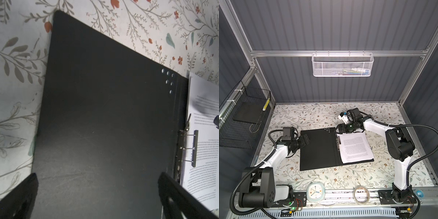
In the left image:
**Fingertips to the clip @ (195,149), what's the distance?
[A] 90.9 cm [B] 41.8 cm [C] 28.3 cm [D] 61.6 cm**
[C]

